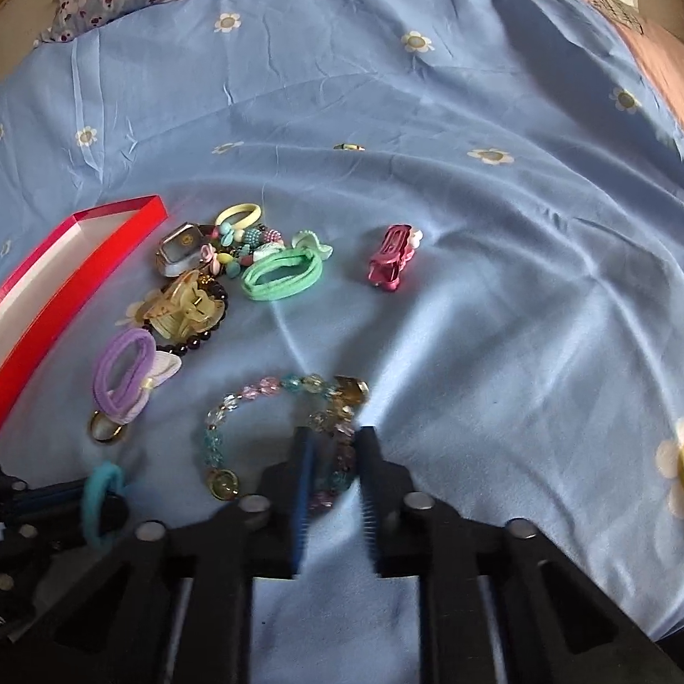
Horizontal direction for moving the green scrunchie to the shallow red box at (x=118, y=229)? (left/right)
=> left
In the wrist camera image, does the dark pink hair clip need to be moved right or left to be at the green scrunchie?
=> left
